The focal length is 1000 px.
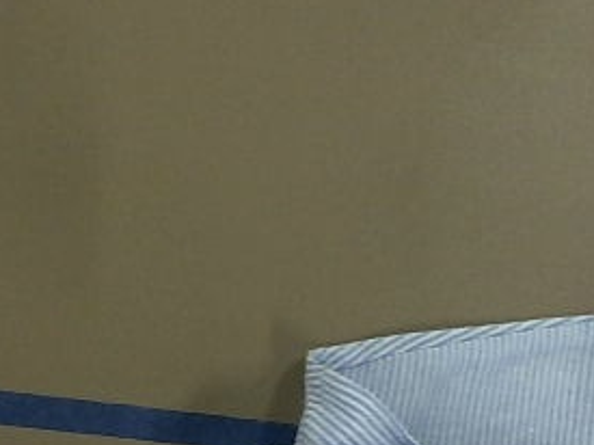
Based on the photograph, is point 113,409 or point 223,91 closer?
point 113,409

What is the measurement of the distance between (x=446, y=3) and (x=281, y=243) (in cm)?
10.2

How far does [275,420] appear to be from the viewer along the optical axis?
1.018 feet

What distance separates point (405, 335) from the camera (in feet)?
1.046

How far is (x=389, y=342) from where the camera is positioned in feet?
1.040

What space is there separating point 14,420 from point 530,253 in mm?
172

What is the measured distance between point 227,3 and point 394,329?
120mm

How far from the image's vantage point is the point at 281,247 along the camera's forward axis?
32.0 cm

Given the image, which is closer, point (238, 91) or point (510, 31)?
point (238, 91)

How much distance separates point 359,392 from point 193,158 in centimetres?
9.0

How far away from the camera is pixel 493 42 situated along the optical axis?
13.61 inches

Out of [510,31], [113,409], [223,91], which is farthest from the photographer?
[510,31]

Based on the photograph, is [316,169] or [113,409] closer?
[113,409]

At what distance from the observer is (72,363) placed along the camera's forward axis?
30.1 cm

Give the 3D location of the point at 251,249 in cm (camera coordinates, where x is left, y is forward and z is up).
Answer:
(1.4, 31.8, -0.9)

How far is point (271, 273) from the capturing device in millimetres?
318

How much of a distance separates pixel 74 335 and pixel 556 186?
165 millimetres

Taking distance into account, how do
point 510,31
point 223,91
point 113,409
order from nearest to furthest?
point 113,409 < point 223,91 < point 510,31

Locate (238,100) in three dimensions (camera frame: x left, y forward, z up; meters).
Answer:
(0.019, 0.325, 0.040)

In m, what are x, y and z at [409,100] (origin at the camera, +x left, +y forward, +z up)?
(-0.037, 0.337, 0.041)

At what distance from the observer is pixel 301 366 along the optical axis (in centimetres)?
31.5

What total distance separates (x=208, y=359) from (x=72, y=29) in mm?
114

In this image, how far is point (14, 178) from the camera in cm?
30.7
